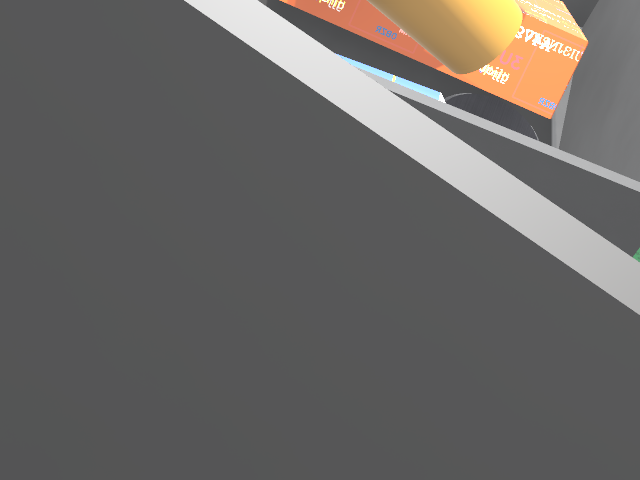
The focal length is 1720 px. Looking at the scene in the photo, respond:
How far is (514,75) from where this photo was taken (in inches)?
45.64

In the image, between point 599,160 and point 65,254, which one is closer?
point 65,254

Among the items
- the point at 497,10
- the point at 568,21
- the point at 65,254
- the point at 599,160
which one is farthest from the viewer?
the point at 568,21

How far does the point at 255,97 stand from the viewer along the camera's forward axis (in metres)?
0.572

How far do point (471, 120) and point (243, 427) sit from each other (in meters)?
0.315

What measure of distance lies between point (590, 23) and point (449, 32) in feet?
1.052

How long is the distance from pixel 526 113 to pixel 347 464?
0.669 m

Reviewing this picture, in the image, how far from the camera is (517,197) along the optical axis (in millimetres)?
555

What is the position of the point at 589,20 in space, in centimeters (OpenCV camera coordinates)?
(21.2, -17.3, 135.3)

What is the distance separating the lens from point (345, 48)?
1.270 meters

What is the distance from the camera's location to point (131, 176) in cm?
62.8

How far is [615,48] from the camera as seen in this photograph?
1.216 metres

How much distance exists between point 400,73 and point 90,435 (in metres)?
0.591

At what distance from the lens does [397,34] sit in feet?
3.783

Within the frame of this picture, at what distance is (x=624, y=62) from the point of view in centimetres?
116.9

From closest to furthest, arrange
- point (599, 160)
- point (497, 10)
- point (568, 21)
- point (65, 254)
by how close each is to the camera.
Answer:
1. point (65, 254)
2. point (497, 10)
3. point (599, 160)
4. point (568, 21)

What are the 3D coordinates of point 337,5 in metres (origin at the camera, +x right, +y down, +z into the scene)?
(0.012, -0.157, 1.148)

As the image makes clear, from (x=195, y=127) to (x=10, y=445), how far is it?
24.8 cm

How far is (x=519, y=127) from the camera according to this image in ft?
4.013

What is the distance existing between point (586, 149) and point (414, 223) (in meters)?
0.634

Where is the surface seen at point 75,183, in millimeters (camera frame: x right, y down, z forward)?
(-92, -21, 648)

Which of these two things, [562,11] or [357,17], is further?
[562,11]
